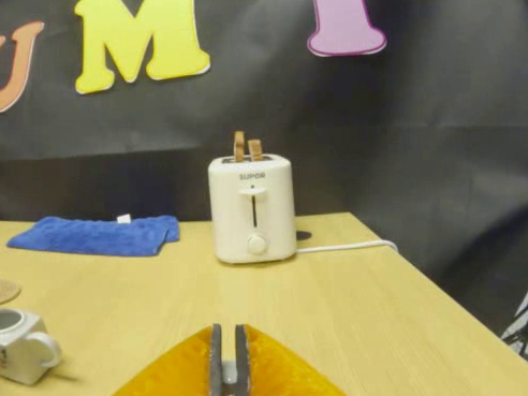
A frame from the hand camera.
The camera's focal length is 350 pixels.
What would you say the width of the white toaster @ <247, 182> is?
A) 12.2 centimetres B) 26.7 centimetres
A
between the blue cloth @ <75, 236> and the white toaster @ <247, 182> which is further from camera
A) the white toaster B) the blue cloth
B
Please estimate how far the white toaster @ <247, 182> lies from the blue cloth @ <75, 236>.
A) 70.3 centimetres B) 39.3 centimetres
B
